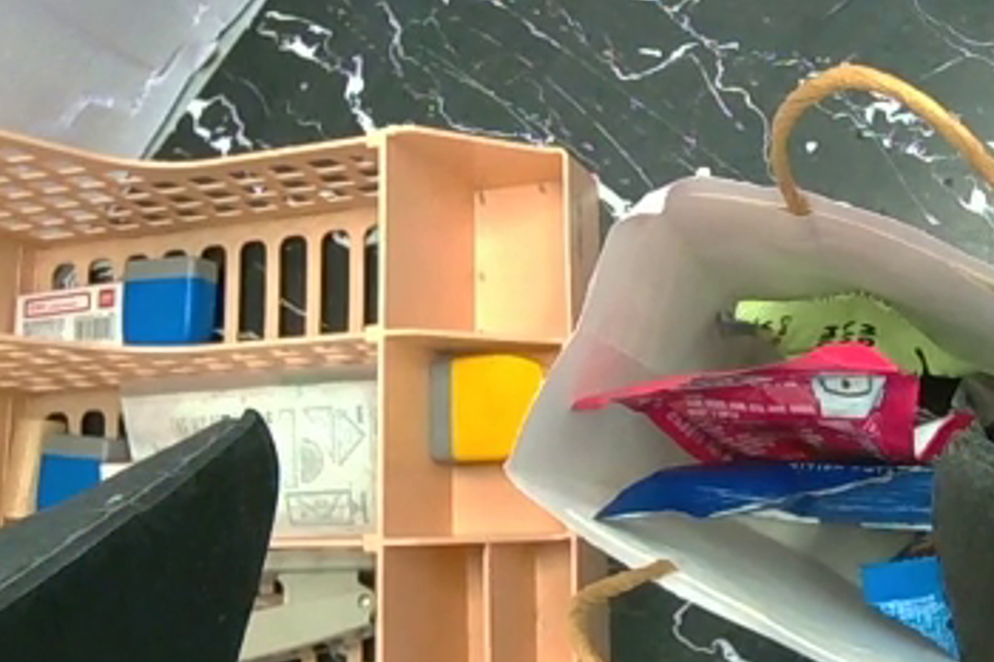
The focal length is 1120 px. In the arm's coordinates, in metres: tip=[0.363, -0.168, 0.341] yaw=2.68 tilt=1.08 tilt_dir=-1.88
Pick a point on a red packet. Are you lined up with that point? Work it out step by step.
Red packet: at (836, 404)
Where the gripper would land if lowered straight down: (759, 490)
Offset right in the picture ~ 0.019 m
Offset up in the picture ~ 0.022 m
Picture right, in the arm's axes = (cos(yaw), sin(yaw)) = (cos(2.68), sin(2.68)) = (-0.895, 0.445)
Picture up, in the arm's axes = (-sin(yaw), cos(yaw)) = (-0.445, -0.895)
Move = offset right * picture right + offset up * picture up = 0.019 * (-0.895, 0.445) + 0.022 * (-0.445, -0.895) = (-0.027, -0.011) m
New position = tip + move = (0.363, -0.168) + (-0.027, -0.011) = (0.336, -0.179) m
Distance to move = sqrt((-0.027)**2 + (-0.011)**2) = 0.029 m
Lined up (within 0.02 m)? 0.029 >= 0.02, so no
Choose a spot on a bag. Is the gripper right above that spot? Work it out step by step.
Bag: at (708, 242)
Where the gripper would land if lowered straight down: (759, 490)
Offset right in the picture ~ -0.013 m
Offset up in the picture ~ 0.067 m
Picture right, in the arm's axes = (cos(yaw), sin(yaw)) = (cos(2.68), sin(2.68)) = (-0.895, 0.445)
Picture up, in the arm's axes = (-sin(yaw), cos(yaw)) = (-0.445, -0.895)
Move = offset right * picture right + offset up * picture up = -0.013 * (-0.895, 0.445) + 0.067 * (-0.445, -0.895) = (-0.018, -0.066) m
New position = tip + move = (0.363, -0.168) + (-0.018, -0.066) = (0.345, -0.234) m
Distance to move = sqrt((-0.018)**2 + (-0.066)**2) = 0.068 m
Lined up (within 0.02 m)? 0.068 >= 0.02, so no
